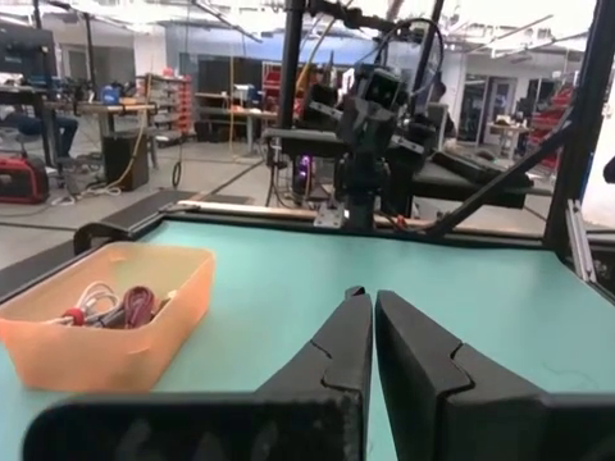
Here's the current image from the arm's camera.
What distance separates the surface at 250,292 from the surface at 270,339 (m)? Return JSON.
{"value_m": 0.112}

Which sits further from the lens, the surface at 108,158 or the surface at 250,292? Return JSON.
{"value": "surface at 108,158"}

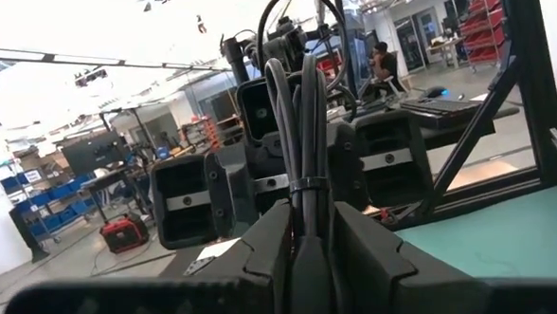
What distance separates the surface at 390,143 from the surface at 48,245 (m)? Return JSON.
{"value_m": 5.754}

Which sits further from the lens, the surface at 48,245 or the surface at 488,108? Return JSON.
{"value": "surface at 48,245"}

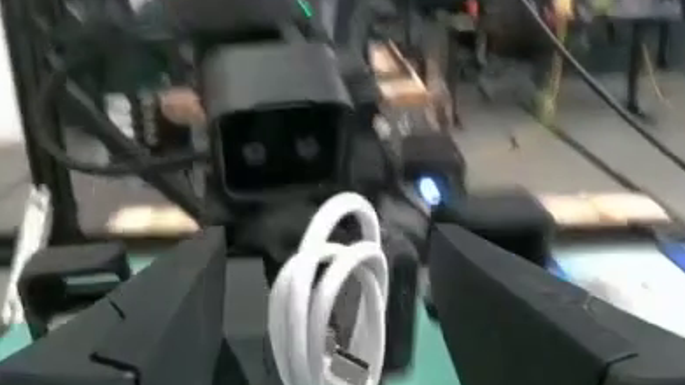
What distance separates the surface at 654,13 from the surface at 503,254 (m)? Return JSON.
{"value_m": 4.144}

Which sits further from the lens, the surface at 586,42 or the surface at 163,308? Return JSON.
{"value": "surface at 586,42"}

